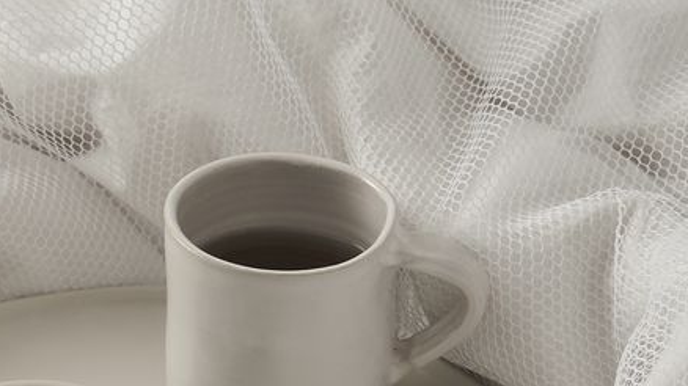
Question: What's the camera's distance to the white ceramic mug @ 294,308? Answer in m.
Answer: I'd estimate 0.997 m.

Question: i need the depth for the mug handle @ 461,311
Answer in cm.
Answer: Close to 105.7 cm.

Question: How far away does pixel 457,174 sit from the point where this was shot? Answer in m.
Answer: Depth: 1.107 m.

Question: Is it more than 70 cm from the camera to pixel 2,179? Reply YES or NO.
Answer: YES

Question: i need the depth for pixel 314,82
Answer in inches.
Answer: Maybe 45.4 in.

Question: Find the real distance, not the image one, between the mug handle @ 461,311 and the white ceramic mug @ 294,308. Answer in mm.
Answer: Around 89 mm.

